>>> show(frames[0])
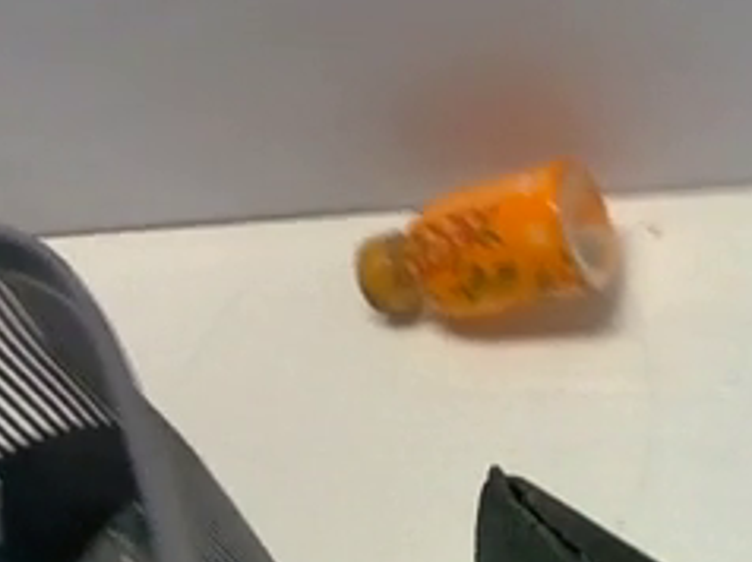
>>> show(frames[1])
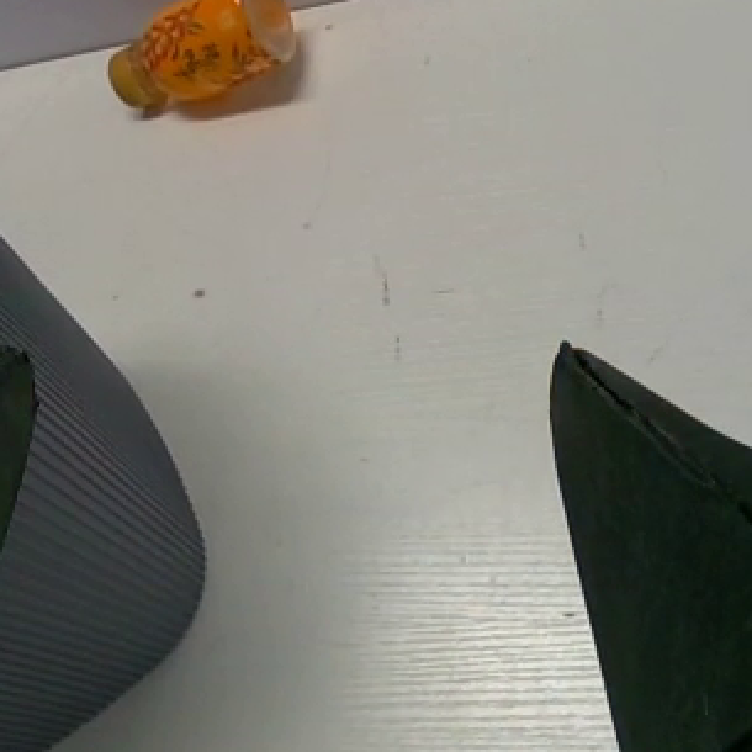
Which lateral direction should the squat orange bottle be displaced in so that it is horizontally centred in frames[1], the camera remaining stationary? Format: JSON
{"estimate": "right"}

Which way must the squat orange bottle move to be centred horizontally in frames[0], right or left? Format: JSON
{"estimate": "left"}

